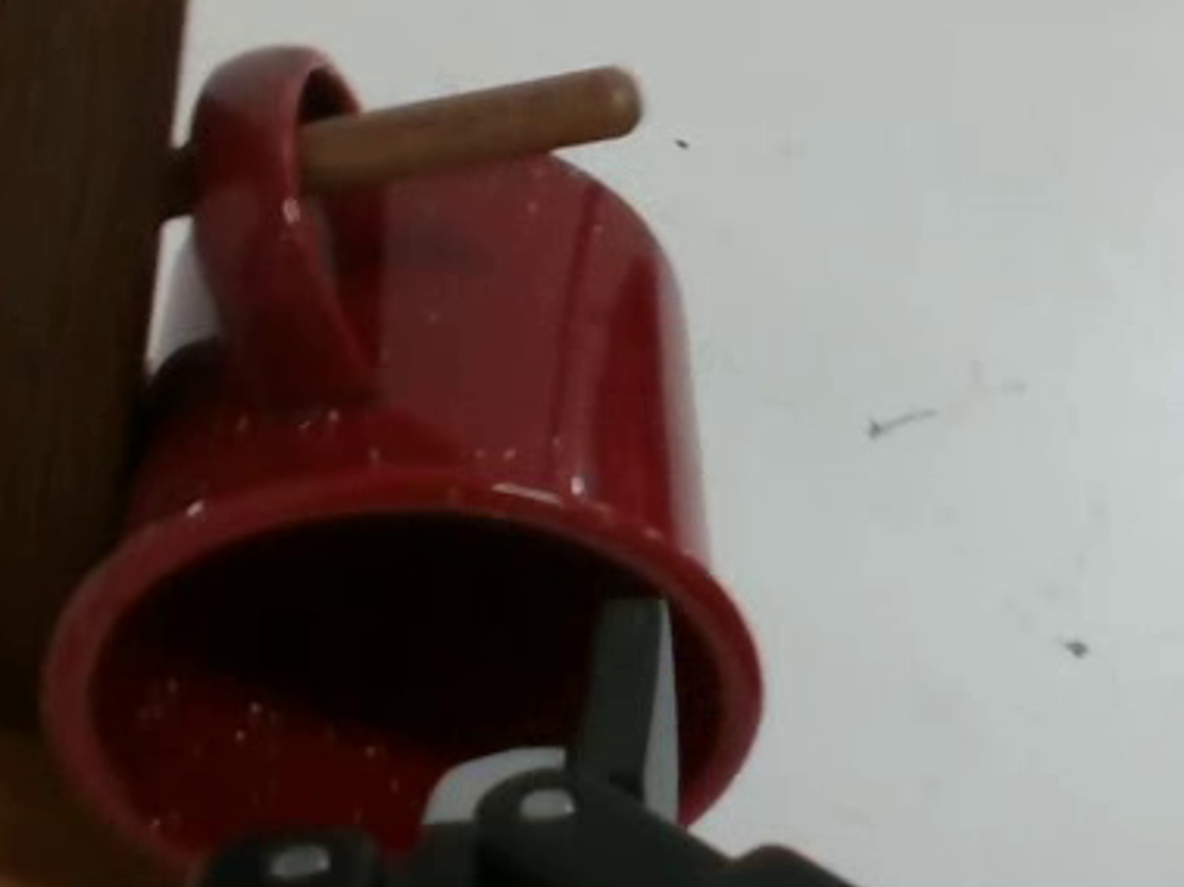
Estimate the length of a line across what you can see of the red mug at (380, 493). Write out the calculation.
Real span ≈ 8.5 cm
Edges: (145, 430), (718, 584)
Apparent span = √((718 - 145)² + (584 - 430)²) = 593 px
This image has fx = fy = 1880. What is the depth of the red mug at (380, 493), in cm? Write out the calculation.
Depth = focal length × real span / apparent span = 1880 × 8.5 / 593 = 26.9 cm
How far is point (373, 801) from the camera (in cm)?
31.4
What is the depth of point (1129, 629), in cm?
44.4
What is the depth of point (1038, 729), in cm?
41.6
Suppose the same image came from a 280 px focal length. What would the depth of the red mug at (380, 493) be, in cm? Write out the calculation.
Depth = focal length × real span / apparent span = 280 × 8.5 / 593 = 4.0 cm
